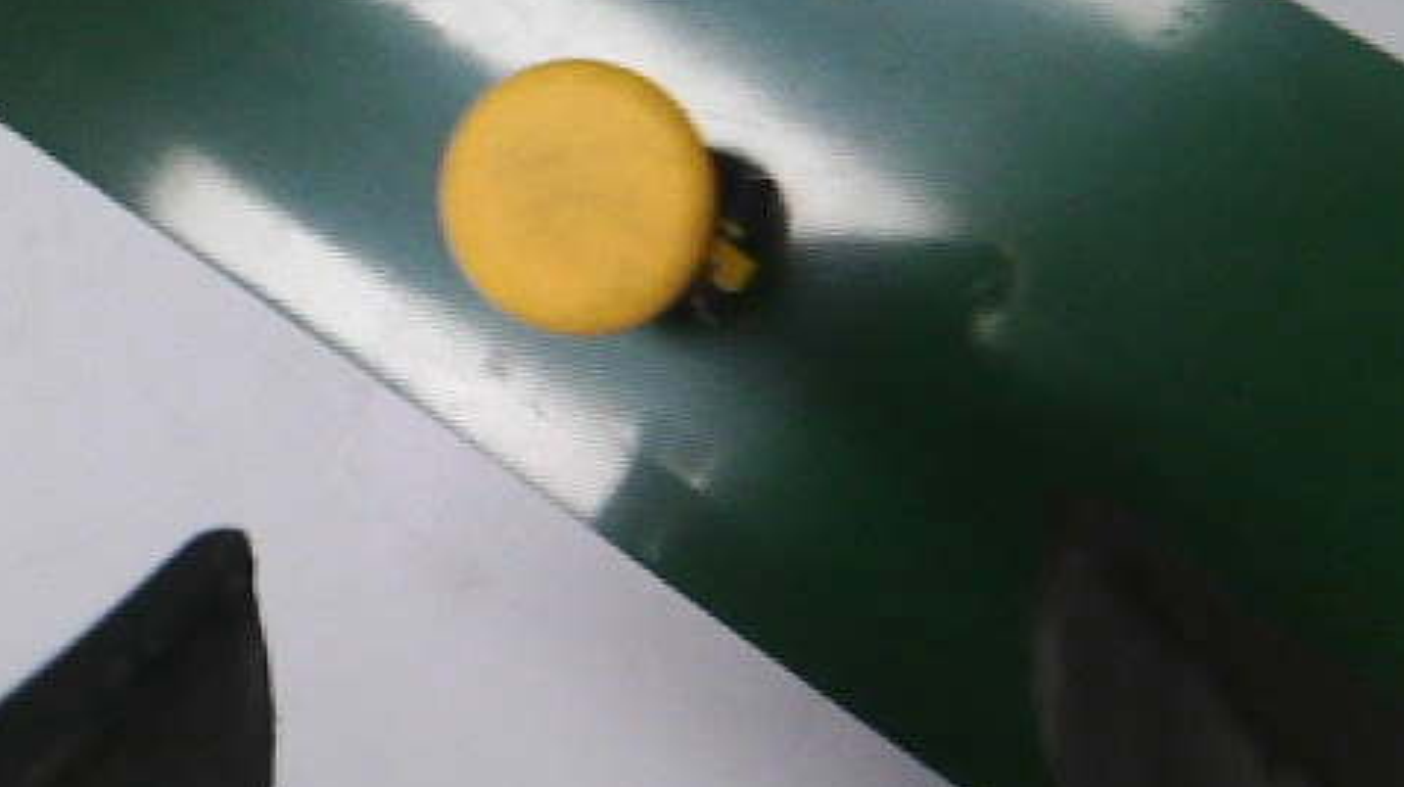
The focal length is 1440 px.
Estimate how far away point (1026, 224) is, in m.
0.254
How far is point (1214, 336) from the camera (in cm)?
24.9
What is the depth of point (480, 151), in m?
0.173
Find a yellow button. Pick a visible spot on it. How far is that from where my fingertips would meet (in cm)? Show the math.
Where the fingertips would meet: at (671, 627), depth ~ 11.7 cm
Yellow button: at (580, 174), depth ~ 17.0 cm
Ahead = object depth - fingertip depth = 17.0 - 11.7 = 5.3 cm
Right of the fingertips ~ -0.9 cm
Down from the fingertips ~ -3.9 cm
Distance = sqrt(ahead**2 + right**2 + down**2) = sqrt(5.3**2 + (-0.9)**2 + (-3.9)**2) = 6.6 cm
